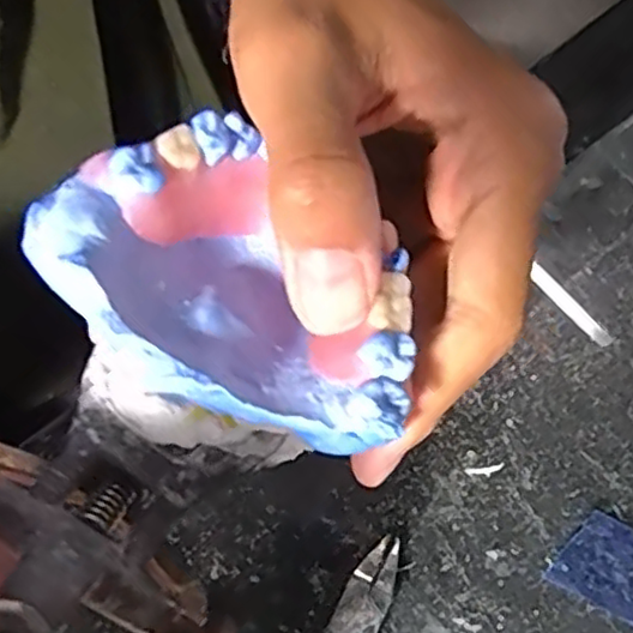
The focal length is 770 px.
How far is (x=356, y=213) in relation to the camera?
0.446 feet

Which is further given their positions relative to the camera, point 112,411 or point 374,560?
point 374,560

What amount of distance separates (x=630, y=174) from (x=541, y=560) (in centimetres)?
11.5

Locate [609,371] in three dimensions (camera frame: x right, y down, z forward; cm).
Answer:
(7.9, 1.5, 20.3)

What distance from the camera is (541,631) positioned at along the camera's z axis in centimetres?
17.8

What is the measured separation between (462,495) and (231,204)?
0.094 meters

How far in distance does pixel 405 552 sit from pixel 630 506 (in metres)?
0.058

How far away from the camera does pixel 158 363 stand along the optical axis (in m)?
0.127

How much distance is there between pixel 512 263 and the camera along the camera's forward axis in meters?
0.149

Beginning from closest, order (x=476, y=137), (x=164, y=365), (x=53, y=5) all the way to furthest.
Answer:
(x=164, y=365) → (x=476, y=137) → (x=53, y=5)

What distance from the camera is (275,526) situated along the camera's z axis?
19.0cm

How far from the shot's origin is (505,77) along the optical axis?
0.152m

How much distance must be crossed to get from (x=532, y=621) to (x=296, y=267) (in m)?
0.107

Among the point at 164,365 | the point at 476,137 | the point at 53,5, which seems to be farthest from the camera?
the point at 53,5

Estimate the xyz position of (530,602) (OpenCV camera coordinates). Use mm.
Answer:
(52, 70, 181)

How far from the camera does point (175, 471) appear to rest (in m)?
0.145

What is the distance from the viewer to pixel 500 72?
0.152 metres

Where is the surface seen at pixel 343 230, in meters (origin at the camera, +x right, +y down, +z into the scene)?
(0.005, -0.015, 0.136)

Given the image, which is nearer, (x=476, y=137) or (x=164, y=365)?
(x=164, y=365)

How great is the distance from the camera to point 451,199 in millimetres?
160

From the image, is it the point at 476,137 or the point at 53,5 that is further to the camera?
the point at 53,5

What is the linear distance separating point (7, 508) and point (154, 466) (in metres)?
0.028

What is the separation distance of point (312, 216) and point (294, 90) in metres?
0.024
